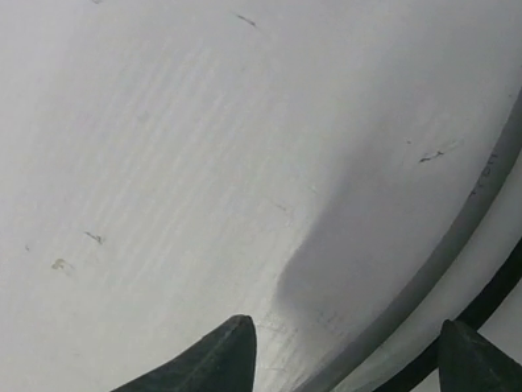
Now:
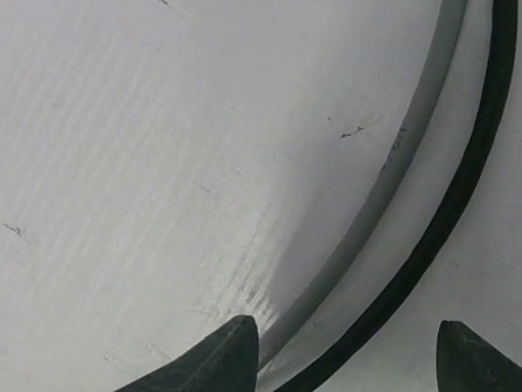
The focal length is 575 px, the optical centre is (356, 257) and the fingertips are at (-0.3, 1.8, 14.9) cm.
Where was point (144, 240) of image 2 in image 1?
[218, 254]
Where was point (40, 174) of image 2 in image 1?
[123, 185]
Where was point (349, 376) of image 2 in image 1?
out of view
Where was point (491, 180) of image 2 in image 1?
out of view
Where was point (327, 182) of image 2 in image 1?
[405, 206]
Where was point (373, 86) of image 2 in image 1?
[455, 110]
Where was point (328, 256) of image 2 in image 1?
[403, 281]
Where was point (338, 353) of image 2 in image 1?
[405, 380]
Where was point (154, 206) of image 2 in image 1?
[230, 221]
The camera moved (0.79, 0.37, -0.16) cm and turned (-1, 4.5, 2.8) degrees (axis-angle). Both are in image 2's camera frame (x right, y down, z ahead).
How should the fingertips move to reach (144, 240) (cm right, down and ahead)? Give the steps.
Match in image 1: (218, 254)
Lens distortion: small
Corrected for the turn = (218, 254) rotated by (1, -4.5, -2.8) degrees = (169, 252)
Parallax in x = 169 - 144 = 25 px
Pixels from centre = 169 - 356 = -187 px
Depth = (focal length · move right - pixels from centre · move ahead) / parallax = (575 · 0.79 - (-187) · (-0.16)) / 25 = (454.25 - 29.92) / 25 = 424.33 / 25 = 17.0 cm
Right of the camera = (x - centre x) · depth / focal length = (144 - 356) · 17.0 / 575 = -6.3 cm
Down from the camera = (y - centre y) · depth / focal length = (240 - 257) · 17.0 / 575 = -0.5 cm
Offset = (right, down, depth) - fingertips = (-6.3, -0.5, 17.0) - (-0.3, 1.8, 14.9) = (-6.0, -2.3, 2.1) cm
Is that point where the fingertips would close? no
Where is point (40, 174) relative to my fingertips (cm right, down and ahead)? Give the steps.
Match in image 1: (123, 185)
Lens distortion: small, but the point shifts too little to triangulate reliably
Depth by eye ≈ 16.2 cm
Right of the camera = (x - centre x) · depth / focal length = (40 - 356) · 16.2 / 575 = -8.9 cm
Down from the camera = (y - centre y) · depth / focal length = (174 - 257) · 16.2 / 575 = -2.3 cm
Offset = (right, down, depth) - fingertips = (-8.9, -2.3, 16.2) - (-0.3, 1.8, 14.9) = (-8.6, -4.1, 1.3) cm
Is that point where the fingertips would close? no
